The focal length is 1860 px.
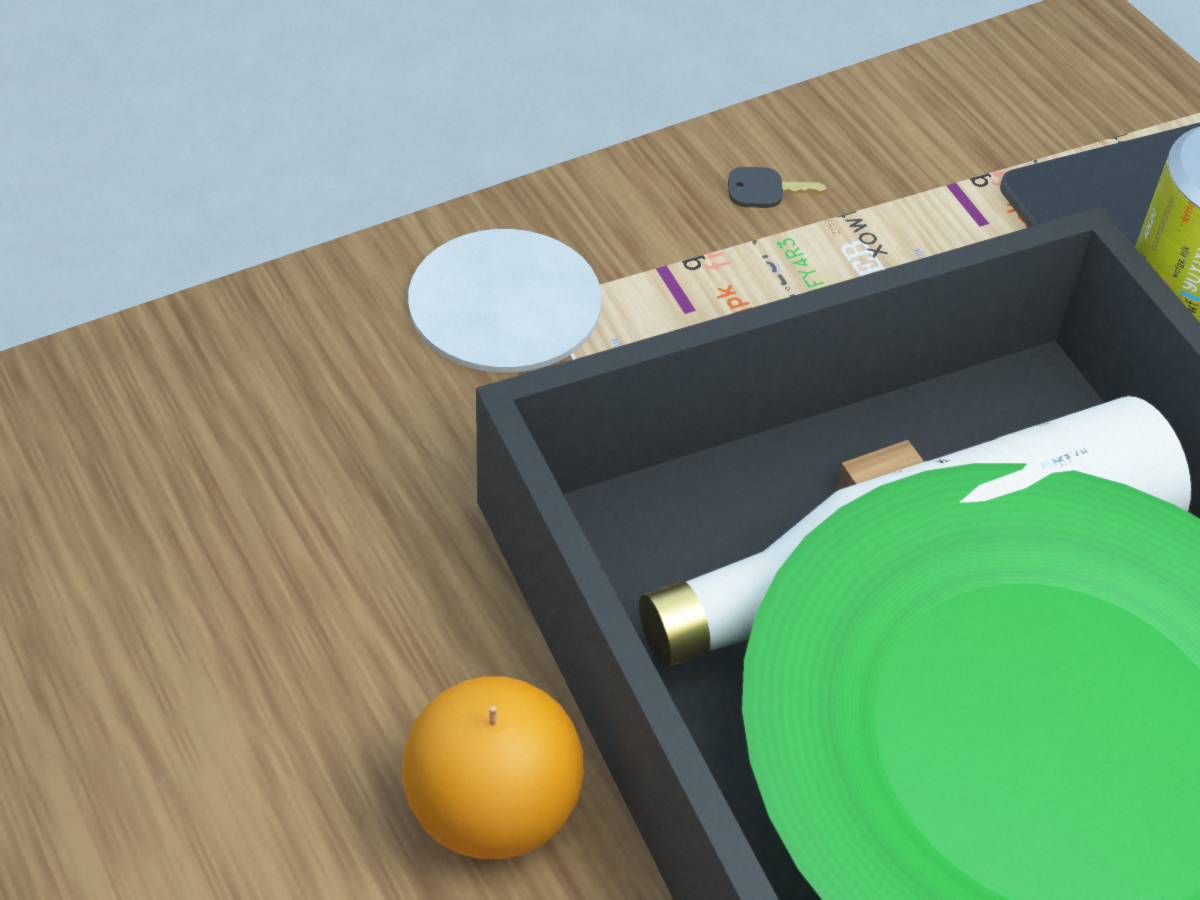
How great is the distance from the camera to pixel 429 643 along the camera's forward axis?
76.0cm

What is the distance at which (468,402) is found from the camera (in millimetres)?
845

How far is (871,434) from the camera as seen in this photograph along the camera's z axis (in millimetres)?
838

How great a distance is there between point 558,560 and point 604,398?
9.2 cm

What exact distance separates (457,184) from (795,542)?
1.399 meters

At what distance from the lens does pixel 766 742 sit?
0.661 m

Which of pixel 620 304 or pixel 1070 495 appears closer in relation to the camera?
pixel 1070 495

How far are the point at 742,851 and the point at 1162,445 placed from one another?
0.269 metres

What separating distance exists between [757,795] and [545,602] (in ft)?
0.370

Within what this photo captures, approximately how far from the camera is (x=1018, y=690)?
0.698 meters

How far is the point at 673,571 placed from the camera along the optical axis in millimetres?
784

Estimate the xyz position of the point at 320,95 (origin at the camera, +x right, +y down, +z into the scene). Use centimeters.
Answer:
(-32.5, -41.2, 216.1)

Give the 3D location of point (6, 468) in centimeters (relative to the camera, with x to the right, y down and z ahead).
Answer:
(-25.8, 0.8, 80.9)

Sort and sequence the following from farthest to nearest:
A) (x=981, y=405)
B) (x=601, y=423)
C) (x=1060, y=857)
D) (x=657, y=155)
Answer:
1. (x=657, y=155)
2. (x=981, y=405)
3. (x=601, y=423)
4. (x=1060, y=857)

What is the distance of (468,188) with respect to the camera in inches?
81.52

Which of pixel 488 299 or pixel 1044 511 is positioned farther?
pixel 488 299

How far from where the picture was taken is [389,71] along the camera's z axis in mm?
2195
